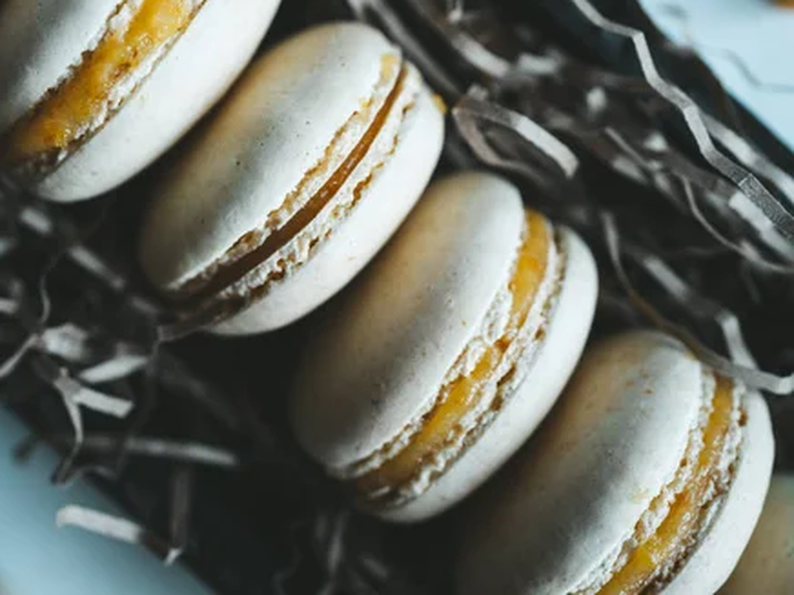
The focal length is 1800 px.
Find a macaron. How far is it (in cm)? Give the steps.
Pixel: (443, 348)
Edges: (348, 486), (538, 213)
Apparent size = sqrt((538 - 348)^2 + (486 - 213)^2) = 333 px
Physical size: about 4.2 cm
Depth = focal length * physical size / apparent size = 1800 * 4.2 / 333 = 22.7 cm
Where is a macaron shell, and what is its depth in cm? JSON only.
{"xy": [188, 68], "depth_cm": 22.0}
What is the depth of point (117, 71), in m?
0.22
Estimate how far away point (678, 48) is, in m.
0.24
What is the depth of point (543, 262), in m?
0.23
